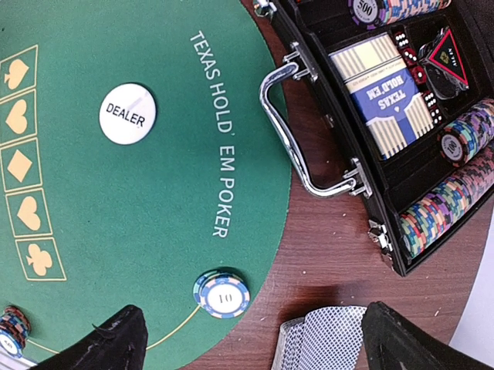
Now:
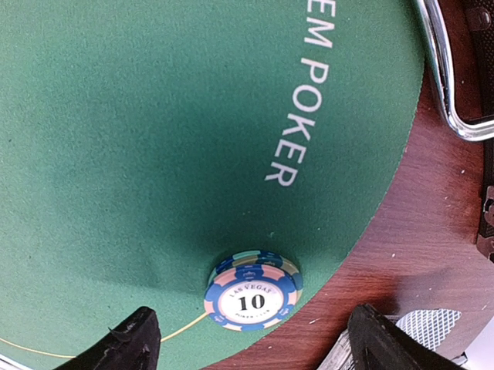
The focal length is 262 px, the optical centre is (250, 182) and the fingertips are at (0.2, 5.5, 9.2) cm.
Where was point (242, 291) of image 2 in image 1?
[219, 291]
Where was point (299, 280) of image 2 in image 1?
[247, 285]
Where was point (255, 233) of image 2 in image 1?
[213, 262]
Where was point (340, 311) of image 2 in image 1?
[278, 312]
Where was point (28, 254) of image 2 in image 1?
[94, 281]
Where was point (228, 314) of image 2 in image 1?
[213, 305]
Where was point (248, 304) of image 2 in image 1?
[223, 299]
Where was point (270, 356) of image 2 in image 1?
[242, 347]
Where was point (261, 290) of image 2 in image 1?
[229, 291]
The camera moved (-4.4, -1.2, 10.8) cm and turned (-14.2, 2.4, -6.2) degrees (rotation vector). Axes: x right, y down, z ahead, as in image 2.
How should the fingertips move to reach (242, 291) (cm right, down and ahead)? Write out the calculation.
Same point in image 1: (219, 291)
Lens distortion: too large to triangulate
Estimated depth: about 9.9 cm
Right of the camera: about -0.3 cm
Down from the camera: about 4.4 cm
From the fingertips = (right, down, depth) - fingertips = (-0.3, 4.4, 9.9) - (0.2, 5.5, 9.2) = (-0.5, -1.1, 0.7) cm
Between the fingers? maybe
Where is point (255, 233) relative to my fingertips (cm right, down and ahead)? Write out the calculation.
Same point in image 1: (213, 262)
Lens distortion: small
Corrected for the turn = (213, 262) rotated by (14.2, -2.4, 6.2) degrees = (199, 190)
Parallax in x = 199 - 255 = -56 px
Pixels from centre = 199 - 250 = -51 px
Depth = (focal length * move right - pixels from centre * move ahead) / parallax = (262 * (-4.4) - (-51) * 10.8) / (-56) = (-1152.8 - (-550.8)) / (-56) = -602 / (-56) = 10.8 cm
Right of the camera = (x - centre x) * depth / focal length = (255 - 250) * 10.8 / 262 = 0.2 cm
Down from the camera = (y - centre y) * depth / focal length = (233 - 182) * 10.8 / 262 = 2.1 cm
From the fingertips = (right, down, depth) - fingertips = (0.2, 2.1, 10.8) - (0.2, 5.5, 9.2) = (0.0, -3.4, 1.6) cm
Between the fingers? no
